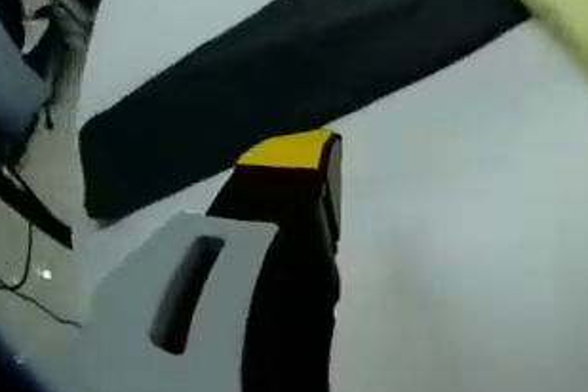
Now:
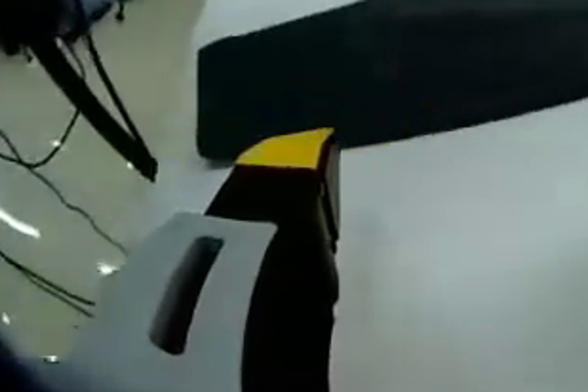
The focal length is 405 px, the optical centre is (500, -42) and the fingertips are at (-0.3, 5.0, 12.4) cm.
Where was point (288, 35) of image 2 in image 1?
[142, 99]
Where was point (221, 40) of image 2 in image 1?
[92, 119]
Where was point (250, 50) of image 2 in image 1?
[117, 121]
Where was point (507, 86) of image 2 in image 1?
[313, 102]
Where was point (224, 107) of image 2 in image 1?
[104, 176]
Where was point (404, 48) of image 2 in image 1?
[229, 87]
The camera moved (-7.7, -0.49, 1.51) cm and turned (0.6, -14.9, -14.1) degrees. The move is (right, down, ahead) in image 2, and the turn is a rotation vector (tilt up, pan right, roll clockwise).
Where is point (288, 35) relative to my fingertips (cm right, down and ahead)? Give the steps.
Match in image 1: (142, 99)
Lens distortion: too large to triangulate
Depth by eye ≈ 22.2 cm
Right of the camera ≈ -13.1 cm
Down from the camera ≈ 4.7 cm
Offset = (right, down, depth) - fingertips = (-13.1, 4.7, 22.2) - (-0.3, 5.0, 12.4) = (-12.8, -0.3, 9.8) cm
Between the fingers? no
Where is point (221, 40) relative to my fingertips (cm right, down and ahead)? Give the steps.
Match in image 1: (92, 119)
Lens distortion: too large to triangulate
Depth by eye ≈ 21.1 cm
Right of the camera ≈ -17.9 cm
Down from the camera ≈ 5.3 cm
Offset = (right, down, depth) - fingertips = (-17.9, 5.3, 21.1) - (-0.3, 5.0, 12.4) = (-17.6, 0.3, 8.7) cm
Between the fingers? no
